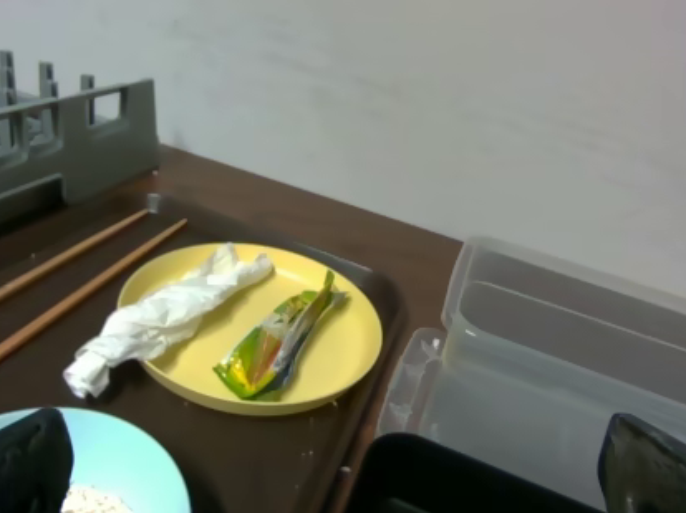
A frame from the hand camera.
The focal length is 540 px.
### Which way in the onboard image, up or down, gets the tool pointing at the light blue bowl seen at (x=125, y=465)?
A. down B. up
A. down

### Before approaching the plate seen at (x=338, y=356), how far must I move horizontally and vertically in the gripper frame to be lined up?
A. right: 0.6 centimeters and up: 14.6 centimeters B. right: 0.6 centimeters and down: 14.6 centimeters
B. right: 0.6 centimeters and down: 14.6 centimeters

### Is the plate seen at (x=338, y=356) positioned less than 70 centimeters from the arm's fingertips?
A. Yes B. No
A. Yes

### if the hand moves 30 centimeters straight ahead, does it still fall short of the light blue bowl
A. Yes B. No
B. No

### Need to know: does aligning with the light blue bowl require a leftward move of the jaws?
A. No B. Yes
B. Yes

